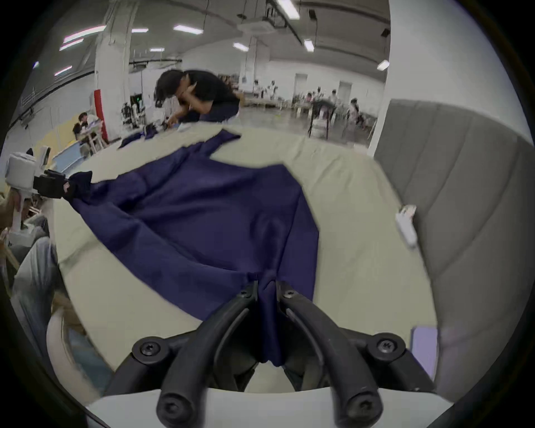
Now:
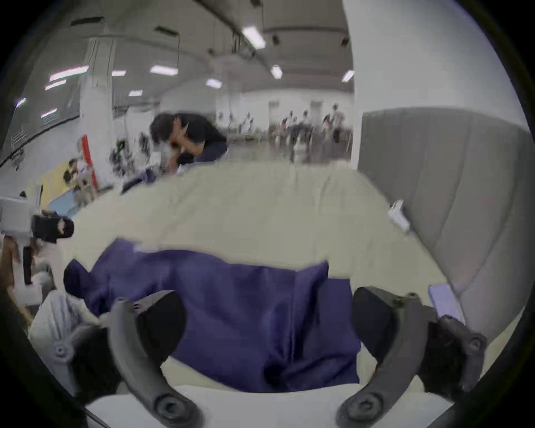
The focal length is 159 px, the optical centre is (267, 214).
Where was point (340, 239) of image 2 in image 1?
[329, 235]
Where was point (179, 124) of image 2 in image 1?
[188, 82]
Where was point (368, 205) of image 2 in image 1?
[374, 201]
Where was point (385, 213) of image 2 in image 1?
[392, 216]
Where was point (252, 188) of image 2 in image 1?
[248, 154]
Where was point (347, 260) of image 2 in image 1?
[328, 266]
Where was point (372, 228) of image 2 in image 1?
[372, 230]
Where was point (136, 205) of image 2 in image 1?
[128, 161]
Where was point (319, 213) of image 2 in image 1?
[313, 197]
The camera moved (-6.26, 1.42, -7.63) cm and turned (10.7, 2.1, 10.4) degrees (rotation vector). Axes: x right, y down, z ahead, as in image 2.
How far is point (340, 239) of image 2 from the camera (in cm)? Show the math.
In image 1: (329, 235)
Lens distortion: too large to triangulate
Depth ≈ 38.1 cm
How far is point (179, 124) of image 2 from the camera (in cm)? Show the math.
In image 1: (188, 82)
Lens distortion: too large to triangulate
Depth ≈ 106.0 cm
